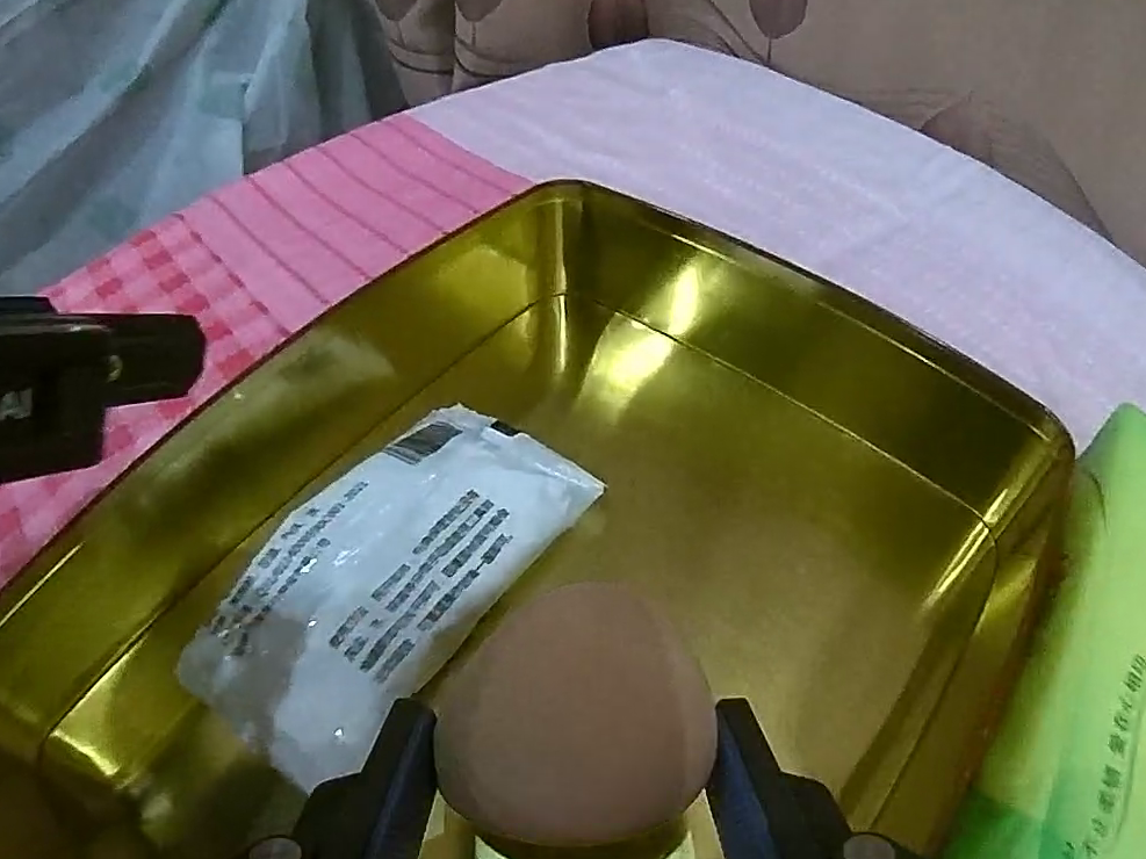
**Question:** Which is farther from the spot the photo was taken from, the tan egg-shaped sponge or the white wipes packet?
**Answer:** The white wipes packet

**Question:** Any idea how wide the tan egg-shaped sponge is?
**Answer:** 0.043 m

